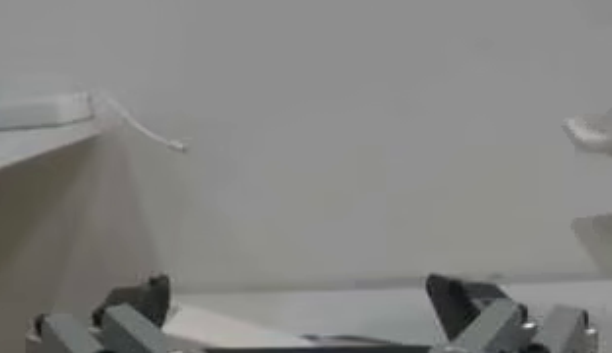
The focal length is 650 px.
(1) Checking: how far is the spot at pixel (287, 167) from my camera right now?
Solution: 66.8 cm.
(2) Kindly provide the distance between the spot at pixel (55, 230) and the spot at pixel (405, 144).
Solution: 39.6 cm.
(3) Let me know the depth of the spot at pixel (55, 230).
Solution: 71.4 cm.
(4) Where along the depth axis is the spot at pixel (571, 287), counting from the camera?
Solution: 65.3 cm.
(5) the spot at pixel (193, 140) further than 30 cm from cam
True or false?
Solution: True.
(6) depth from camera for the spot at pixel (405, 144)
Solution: 64.8 cm.
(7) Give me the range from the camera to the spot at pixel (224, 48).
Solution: 64.7 cm.
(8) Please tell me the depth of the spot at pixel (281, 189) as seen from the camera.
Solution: 67.4 cm.
